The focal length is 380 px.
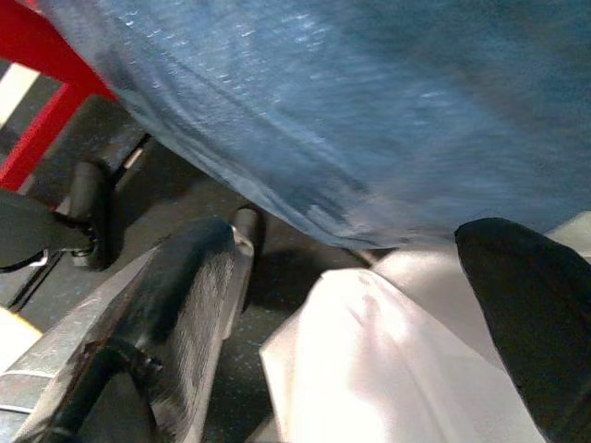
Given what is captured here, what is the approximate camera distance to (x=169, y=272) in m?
0.07

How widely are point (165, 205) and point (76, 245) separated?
6.50 inches

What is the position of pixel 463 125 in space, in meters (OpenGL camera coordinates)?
(0.052, 0.028, -0.115)

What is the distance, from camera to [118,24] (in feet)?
0.59

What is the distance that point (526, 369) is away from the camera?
7.4cm

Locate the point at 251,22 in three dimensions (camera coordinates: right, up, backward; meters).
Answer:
(-0.014, 0.063, -0.121)

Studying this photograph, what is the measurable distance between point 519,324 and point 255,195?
319mm

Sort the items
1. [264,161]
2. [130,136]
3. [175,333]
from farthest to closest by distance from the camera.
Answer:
[130,136], [264,161], [175,333]

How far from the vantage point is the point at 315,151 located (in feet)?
0.55

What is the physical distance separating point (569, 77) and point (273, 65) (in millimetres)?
88

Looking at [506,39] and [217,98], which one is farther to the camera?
[217,98]

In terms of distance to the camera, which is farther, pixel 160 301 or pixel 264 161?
pixel 264 161

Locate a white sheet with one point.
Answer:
(388,368)

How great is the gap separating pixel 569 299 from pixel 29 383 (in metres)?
0.18

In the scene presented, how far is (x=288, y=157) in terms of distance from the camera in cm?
19.1

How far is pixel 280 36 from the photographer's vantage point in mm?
120

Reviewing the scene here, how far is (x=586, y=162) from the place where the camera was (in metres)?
0.10

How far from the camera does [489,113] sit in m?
0.11
